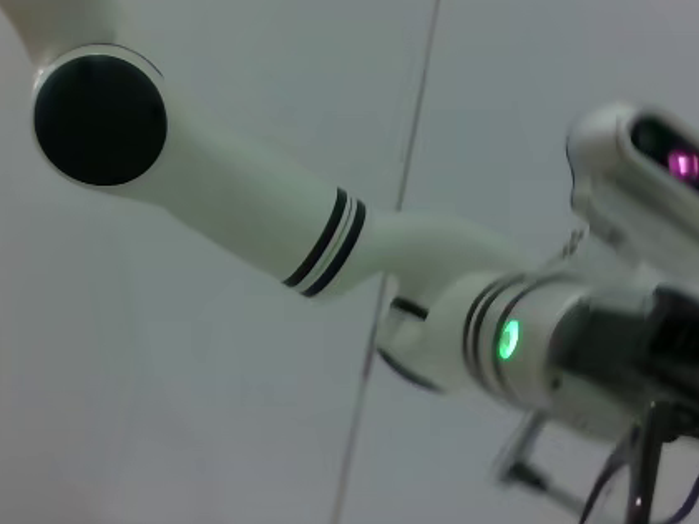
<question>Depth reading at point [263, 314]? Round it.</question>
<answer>72 centimeters</answer>
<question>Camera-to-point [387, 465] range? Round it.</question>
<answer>75 centimeters</answer>
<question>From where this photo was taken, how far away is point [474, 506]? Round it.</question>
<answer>76 centimeters</answer>
